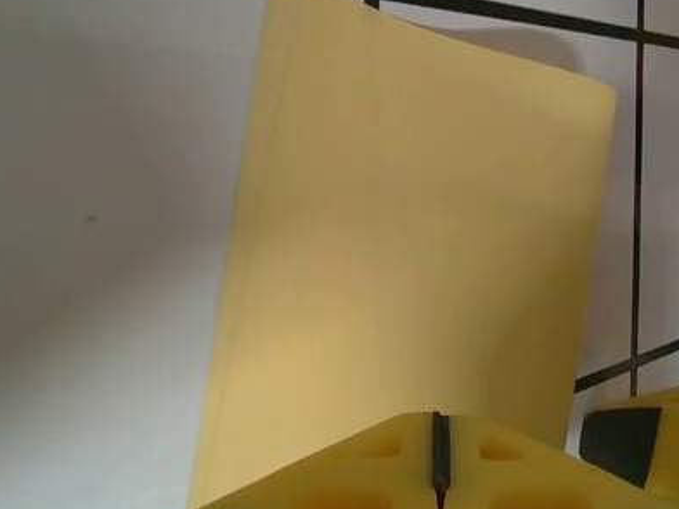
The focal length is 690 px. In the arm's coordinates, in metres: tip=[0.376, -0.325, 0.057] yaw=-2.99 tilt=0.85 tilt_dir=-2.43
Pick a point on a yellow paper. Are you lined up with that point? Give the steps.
Yellow paper: pixel (421, 187)
Going straight down, the gripper lands at: (267, 374)
Gap right in the picture ≈ 0.038 m
Gap up in the picture ≈ 0.034 m
Picture right, in the arm's axes = (cos(yaw), sin(yaw)) = (cos(-2.99), sin(-2.99)) = (-0.989, -0.151)
Picture up, in the arm's axes = (-sin(yaw), cos(yaw)) = (0.151, -0.989)
Move = gap right × picture right + gap up × picture up = 0.038 × (-0.989, -0.151) + 0.034 × (0.151, -0.989) = (-0.032, -0.039) m
Target = tip + move = (0.376, -0.325) + (-0.032, -0.039) = (0.344, -0.364) m
Length of the move = √((-0.032)² + (-0.039)²) = 0.050 m
Lined up (within 0.02 m)? 0.050 ≥ 0.02, so no
